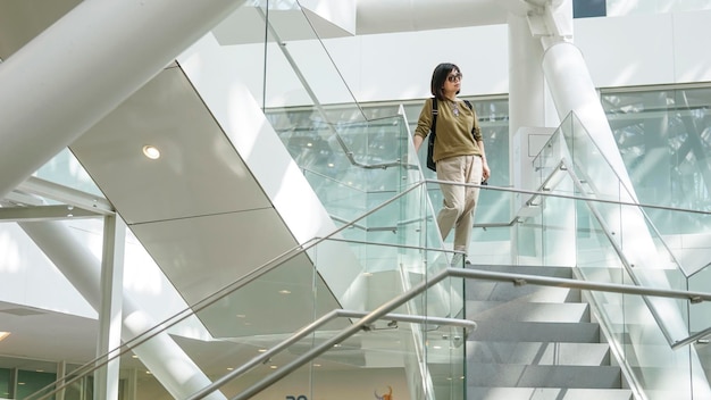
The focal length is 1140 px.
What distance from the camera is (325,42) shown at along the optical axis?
1644 centimetres

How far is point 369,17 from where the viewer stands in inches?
525

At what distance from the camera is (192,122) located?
779 cm

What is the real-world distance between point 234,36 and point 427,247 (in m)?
2.54

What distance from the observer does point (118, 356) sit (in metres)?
6.54

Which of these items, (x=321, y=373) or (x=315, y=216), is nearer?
(x=321, y=373)

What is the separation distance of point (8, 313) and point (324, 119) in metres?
5.95

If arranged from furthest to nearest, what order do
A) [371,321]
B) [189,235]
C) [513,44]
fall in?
[513,44]
[189,235]
[371,321]

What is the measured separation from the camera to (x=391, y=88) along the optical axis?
53.7ft

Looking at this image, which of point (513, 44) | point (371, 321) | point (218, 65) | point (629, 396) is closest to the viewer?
point (371, 321)

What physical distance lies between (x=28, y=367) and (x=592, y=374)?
47.3 ft

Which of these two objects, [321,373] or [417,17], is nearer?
[321,373]

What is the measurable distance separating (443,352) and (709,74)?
11.2m

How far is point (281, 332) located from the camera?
20.9ft

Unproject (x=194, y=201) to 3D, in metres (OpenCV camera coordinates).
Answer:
(-1.22, 0.01, 8.64)

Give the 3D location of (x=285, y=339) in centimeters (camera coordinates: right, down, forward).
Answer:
(-37, 74, 603)

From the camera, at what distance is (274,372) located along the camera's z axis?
5633 millimetres

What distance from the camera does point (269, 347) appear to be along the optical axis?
6254mm

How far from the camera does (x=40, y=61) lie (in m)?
4.09

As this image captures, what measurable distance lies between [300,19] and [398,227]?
232 cm

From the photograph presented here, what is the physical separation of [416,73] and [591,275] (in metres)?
8.88

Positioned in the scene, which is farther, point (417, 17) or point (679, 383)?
point (417, 17)

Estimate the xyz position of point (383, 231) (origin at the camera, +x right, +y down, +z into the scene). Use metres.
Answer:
(0.20, 0.22, 7.96)
